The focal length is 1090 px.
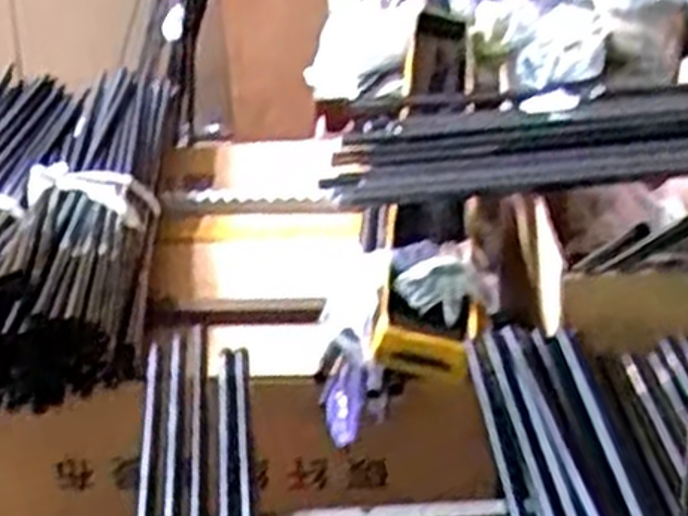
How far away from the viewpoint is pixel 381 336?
1.49 meters

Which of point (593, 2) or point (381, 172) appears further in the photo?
point (593, 2)

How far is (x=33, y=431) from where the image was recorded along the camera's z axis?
4.957 feet

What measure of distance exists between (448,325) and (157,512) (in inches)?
21.53

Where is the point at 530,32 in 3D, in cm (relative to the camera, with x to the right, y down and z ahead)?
(39.1, -47.6, 234.4)

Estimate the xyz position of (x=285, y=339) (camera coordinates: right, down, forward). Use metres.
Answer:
(-0.083, 0.116, 1.552)

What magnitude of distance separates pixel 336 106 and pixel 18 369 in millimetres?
963

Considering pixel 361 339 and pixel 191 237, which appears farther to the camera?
pixel 191 237

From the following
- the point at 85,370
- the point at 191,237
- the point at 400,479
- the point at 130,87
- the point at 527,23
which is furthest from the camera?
the point at 527,23

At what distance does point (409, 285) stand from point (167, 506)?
1.701 ft

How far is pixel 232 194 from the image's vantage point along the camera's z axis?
1917 mm

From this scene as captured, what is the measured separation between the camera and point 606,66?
2118mm

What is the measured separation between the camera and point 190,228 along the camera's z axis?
184.6 centimetres

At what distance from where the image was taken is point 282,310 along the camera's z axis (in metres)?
1.60

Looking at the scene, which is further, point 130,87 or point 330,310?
point 130,87

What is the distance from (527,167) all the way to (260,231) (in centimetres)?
46.1

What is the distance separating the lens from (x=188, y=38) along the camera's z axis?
9.365 feet

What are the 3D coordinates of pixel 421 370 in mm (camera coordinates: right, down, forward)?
(104, 152, 1488)

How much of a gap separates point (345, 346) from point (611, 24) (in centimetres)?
104.3

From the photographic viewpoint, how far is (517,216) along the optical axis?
70.49 inches

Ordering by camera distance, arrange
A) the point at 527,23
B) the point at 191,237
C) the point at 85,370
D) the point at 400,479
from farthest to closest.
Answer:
the point at 527,23 > the point at 191,237 > the point at 400,479 > the point at 85,370

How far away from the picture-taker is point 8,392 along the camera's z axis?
1449 mm

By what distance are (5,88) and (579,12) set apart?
1.18 meters
